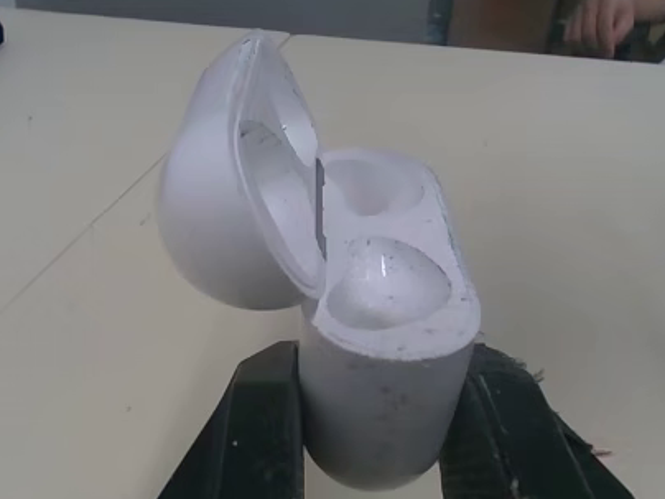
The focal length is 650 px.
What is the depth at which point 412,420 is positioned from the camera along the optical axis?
0.238 feet

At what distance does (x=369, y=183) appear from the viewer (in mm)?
92

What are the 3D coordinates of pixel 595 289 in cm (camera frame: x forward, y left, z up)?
(28.1, -11.3, -1.7)

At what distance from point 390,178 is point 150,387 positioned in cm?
15.8

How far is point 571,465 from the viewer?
0.064 meters

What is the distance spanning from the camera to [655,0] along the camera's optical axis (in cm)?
100.1

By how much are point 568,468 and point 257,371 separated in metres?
0.037

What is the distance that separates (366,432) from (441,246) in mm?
24

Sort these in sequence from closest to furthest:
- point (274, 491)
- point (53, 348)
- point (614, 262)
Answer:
point (274, 491) → point (53, 348) → point (614, 262)

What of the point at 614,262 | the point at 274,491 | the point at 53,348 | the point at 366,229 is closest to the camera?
the point at 274,491

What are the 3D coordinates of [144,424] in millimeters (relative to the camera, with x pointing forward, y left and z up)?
(206, 61, -57)

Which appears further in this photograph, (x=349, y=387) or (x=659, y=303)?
(x=659, y=303)

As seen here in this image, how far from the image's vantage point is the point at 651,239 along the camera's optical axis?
32.0 cm

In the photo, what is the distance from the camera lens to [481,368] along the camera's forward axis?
79 millimetres

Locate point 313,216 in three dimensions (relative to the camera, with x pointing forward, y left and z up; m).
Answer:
(0.080, 0.002, 0.004)

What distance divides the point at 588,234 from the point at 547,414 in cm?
27.1

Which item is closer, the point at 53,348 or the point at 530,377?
the point at 530,377

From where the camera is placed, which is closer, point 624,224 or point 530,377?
point 530,377

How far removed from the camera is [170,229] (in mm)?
70

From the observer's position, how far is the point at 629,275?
0.292m

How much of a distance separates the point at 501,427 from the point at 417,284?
0.018 m

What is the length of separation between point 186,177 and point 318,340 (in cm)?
2.2

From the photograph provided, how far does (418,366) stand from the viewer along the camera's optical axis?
68 millimetres
